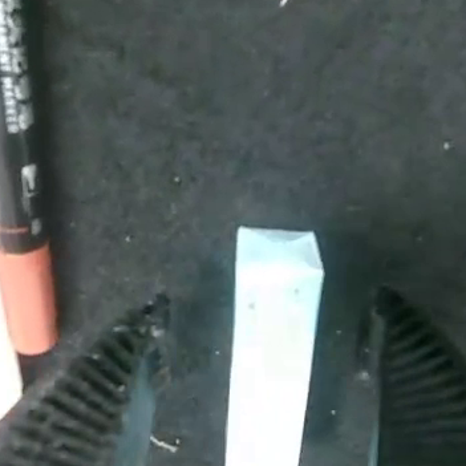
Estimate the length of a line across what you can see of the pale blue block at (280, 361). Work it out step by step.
True span ≈ 1.6 cm
Endpoints: (231, 358), (312, 363)
Span in pixels = sqrt((312 - 231)^2 + (363 - 358)^2) = 81 px
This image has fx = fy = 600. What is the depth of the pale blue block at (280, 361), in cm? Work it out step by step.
Depth = focal length * true span / span in pixels = 600 * 1.6 / 81 = 11.9 cm
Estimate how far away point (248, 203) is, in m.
0.122
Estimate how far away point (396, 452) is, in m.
0.086
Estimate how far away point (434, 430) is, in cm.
9.0
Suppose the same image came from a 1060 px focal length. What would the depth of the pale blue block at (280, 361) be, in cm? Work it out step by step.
Depth = focal length * true span / span in pixels = 1060 * 1.6 / 81 = 20.9 cm
